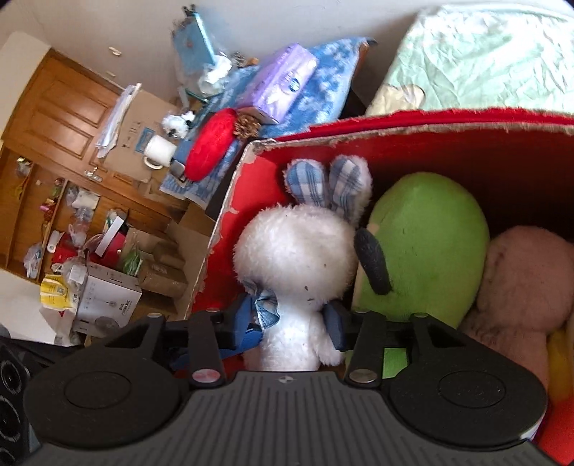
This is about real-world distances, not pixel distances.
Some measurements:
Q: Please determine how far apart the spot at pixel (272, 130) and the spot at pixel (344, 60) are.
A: 184 mm
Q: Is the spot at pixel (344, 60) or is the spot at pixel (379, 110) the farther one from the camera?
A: The spot at pixel (344, 60)
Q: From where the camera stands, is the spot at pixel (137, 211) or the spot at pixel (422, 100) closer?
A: The spot at pixel (422, 100)
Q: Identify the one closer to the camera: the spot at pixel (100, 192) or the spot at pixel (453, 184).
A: The spot at pixel (453, 184)
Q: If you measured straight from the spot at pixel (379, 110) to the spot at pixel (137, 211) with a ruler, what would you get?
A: 2419 mm
